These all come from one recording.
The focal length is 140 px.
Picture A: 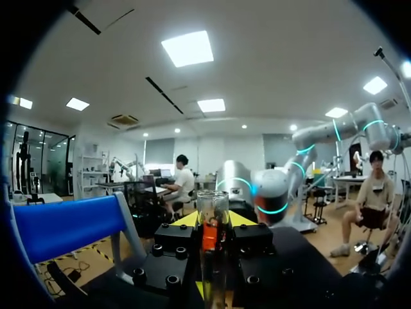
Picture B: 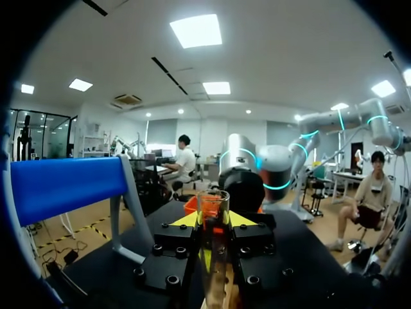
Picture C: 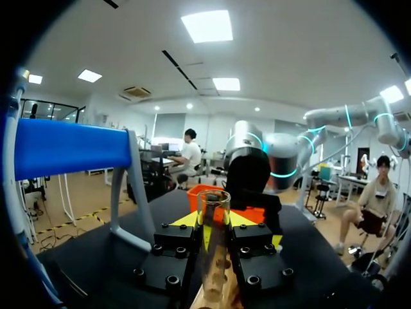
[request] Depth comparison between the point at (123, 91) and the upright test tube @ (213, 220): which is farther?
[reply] point at (123, 91)
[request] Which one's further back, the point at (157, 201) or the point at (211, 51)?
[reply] point at (211, 51)
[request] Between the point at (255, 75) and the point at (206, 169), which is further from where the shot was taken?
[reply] point at (206, 169)
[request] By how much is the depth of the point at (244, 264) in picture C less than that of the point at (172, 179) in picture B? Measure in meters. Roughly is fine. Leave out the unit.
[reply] 2.4
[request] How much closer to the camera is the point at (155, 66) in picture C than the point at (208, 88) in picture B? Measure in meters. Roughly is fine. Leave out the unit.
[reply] 0.8
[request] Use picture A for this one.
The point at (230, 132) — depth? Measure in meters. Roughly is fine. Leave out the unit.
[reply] 5.2
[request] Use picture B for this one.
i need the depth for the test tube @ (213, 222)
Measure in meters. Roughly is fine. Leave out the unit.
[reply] 0.1
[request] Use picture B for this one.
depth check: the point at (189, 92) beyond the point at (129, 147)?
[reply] Yes.
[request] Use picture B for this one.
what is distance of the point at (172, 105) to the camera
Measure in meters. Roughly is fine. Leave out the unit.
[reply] 4.0
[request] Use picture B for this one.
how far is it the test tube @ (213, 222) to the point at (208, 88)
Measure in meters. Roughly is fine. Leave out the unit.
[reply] 3.3
